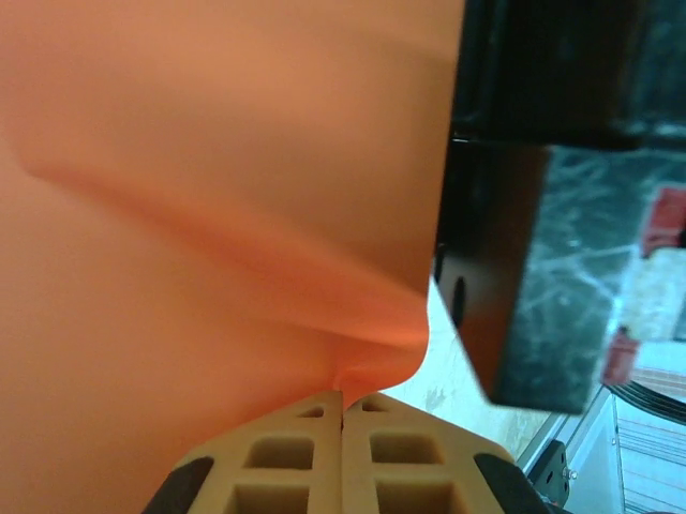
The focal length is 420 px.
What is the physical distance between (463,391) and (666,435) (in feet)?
1.50

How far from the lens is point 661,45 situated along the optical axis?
0.03 metres

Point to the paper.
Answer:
[214,214]

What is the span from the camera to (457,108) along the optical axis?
62mm

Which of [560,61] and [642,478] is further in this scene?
[642,478]

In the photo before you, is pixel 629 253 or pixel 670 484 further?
pixel 670 484

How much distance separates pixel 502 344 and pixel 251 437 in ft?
0.16

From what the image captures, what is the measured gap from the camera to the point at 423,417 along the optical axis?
7.6cm

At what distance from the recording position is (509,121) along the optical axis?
0.05 metres

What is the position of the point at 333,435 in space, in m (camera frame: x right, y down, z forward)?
(-0.001, 0.031, 0.070)

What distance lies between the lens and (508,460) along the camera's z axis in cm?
6.2

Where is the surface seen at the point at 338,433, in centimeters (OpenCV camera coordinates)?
(0.0, 3.0, 7.1)

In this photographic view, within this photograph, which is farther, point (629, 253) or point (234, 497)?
point (234, 497)

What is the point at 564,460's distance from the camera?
0.45 metres

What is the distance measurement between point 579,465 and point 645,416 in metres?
0.17

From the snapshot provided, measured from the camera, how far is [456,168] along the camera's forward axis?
61 millimetres

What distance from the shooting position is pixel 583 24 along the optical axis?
0.115 ft
